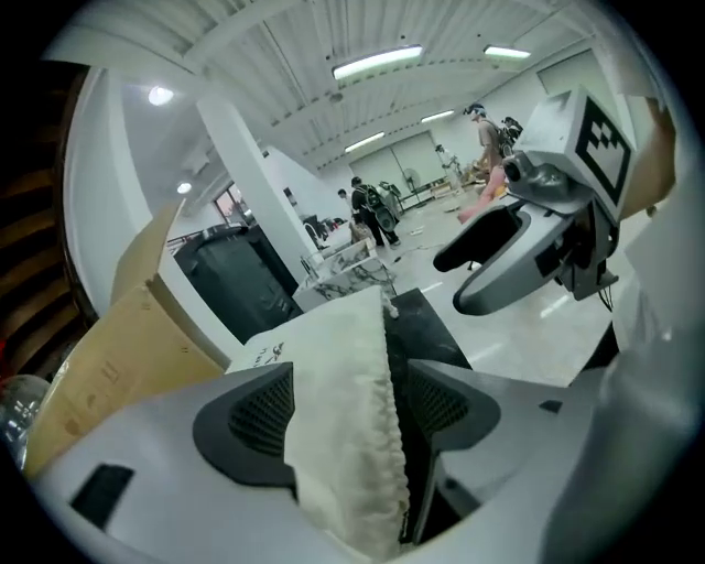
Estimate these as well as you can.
### How much farther off is the spot at pixel (387, 138) than the spot at pixel (290, 306)?
roughly 3477 millimetres

### Tell me the distance from the camera to the spot at pixel (302, 274).
roughly 1312 millimetres

### Depth estimate for the spot at pixel (271, 195), please.
roughly 1048 millimetres

### Which is nearer to the camera, would you say: the spot at pixel (268, 320) or the spot at pixel (427, 221)?
the spot at pixel (268, 320)

### Depth estimate for the spot at pixel (377, 335), please.
roughly 135 millimetres

